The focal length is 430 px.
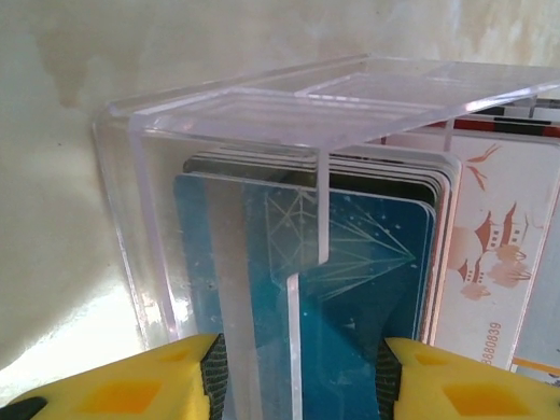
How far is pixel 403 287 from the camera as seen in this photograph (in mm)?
83

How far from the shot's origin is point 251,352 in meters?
0.11

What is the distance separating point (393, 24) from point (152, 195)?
0.10 m

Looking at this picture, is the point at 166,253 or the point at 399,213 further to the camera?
the point at 166,253

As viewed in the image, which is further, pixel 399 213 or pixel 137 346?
pixel 137 346

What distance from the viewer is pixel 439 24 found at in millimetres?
168

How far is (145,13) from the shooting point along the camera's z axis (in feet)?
0.28

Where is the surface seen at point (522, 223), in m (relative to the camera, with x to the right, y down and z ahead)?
(0.057, 0.003, 0.097)

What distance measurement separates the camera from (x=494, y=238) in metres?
0.10

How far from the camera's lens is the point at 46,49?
0.08m

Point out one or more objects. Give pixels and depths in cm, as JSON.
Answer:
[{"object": "blue card", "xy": [372, 294], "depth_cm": 8.6}, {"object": "pinkish-white card", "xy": [499, 253], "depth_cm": 10.1}]

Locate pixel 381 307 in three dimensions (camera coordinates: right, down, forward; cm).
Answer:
(2.1, 2.0, 8.7)

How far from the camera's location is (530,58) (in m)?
0.26

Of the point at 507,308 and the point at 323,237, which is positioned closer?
the point at 323,237

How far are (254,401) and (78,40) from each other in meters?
0.10

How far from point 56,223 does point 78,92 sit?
0.088ft

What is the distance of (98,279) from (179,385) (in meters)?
0.04

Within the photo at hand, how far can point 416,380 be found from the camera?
70 mm
